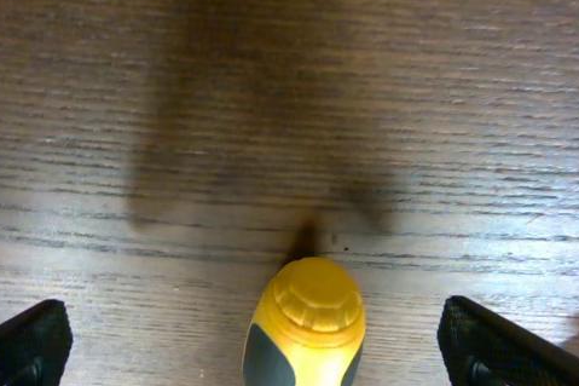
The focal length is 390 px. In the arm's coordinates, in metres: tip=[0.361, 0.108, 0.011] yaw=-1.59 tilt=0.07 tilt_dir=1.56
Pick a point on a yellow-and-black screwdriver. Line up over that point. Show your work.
Yellow-and-black screwdriver: pixel (308, 322)
Going straight down, the gripper lands at: (254, 319)
Offset right in the picture ≈ 0.013 m
Offset up in the picture ≈ 0.005 m
Picture right, in the arm's axes = (cos(yaw), sin(yaw)) = (cos(-1.59), sin(-1.59)) = (-0.019, -1.000)
Picture up, in the arm's axes = (-sin(yaw), cos(yaw)) = (1.000, -0.019)
Move = offset right × picture right + offset up × picture up = 0.013 × (-0.019, -1.000) + 0.005 × (1.000, -0.019) = (0.005, -0.013) m
New position = tip + move = (0.361, 0.108) + (0.005, -0.013) = (0.366, 0.095) m
Length of the move = √(0.005² + (-0.013)²) = 0.014 m
Already lined up (within 0.02 m)? 0.014 < 0.02, so yes
